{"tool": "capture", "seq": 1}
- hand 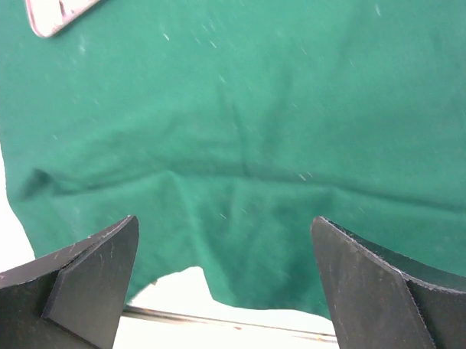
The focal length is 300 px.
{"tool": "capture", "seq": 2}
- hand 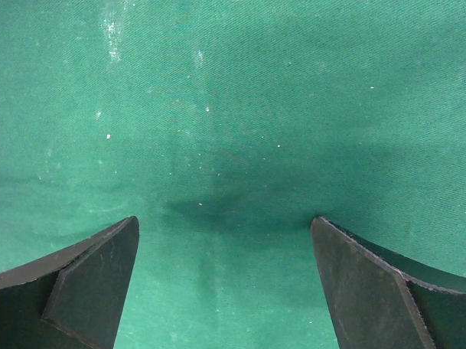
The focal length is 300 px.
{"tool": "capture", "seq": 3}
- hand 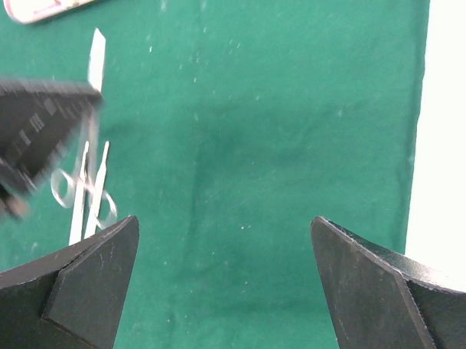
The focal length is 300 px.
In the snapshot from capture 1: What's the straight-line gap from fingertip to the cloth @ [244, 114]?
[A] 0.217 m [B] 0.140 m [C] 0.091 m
B
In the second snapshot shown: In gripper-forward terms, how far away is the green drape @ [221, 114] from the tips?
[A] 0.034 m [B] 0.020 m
A
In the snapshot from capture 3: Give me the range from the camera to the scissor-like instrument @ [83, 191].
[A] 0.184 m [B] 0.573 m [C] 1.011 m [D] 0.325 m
D
